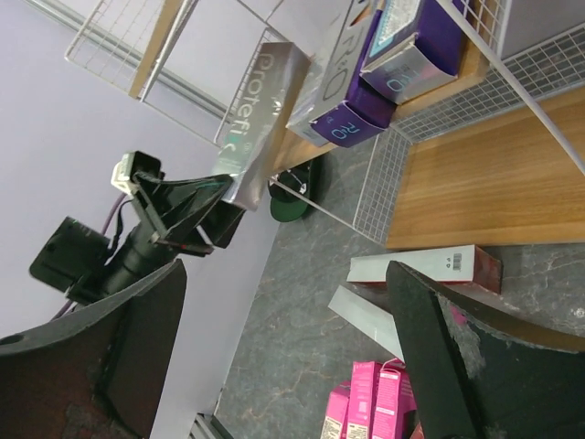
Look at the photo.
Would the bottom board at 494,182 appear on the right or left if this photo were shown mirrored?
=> left
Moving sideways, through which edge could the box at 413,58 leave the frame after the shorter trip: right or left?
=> right
